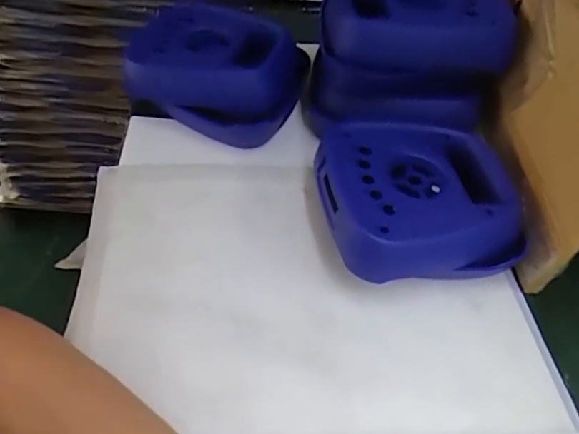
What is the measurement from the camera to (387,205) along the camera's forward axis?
1.360 ft

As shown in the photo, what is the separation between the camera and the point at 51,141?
116.0 cm

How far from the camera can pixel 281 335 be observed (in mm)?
400

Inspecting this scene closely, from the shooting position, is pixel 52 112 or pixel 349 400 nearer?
pixel 349 400

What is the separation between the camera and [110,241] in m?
0.426

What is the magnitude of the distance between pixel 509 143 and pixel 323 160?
0.199m

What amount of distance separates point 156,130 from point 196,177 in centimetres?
8.8

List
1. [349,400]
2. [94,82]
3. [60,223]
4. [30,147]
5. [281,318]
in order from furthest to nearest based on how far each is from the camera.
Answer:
[60,223]
[30,147]
[94,82]
[281,318]
[349,400]

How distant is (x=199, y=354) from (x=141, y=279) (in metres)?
0.083

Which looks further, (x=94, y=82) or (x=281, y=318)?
(x=94, y=82)

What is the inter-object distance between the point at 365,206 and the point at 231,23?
31.0cm

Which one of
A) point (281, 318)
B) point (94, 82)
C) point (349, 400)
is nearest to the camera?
point (349, 400)

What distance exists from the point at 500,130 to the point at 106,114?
91.3 cm

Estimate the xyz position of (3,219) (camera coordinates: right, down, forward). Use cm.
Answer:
(-80.9, 0.7, 134.9)

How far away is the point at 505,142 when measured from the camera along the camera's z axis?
508mm

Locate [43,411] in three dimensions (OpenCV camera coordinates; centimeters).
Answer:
(-14.7, 11.7, 28.6)

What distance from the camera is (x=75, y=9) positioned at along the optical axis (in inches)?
36.32

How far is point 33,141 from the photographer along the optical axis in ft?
3.785

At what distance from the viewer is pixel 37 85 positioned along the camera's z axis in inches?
40.94

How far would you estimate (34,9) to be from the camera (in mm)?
902

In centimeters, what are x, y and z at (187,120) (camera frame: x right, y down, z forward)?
(-11.2, -10.6, 52.6)

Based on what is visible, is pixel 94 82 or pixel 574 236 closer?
pixel 574 236

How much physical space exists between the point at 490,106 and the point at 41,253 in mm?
1260
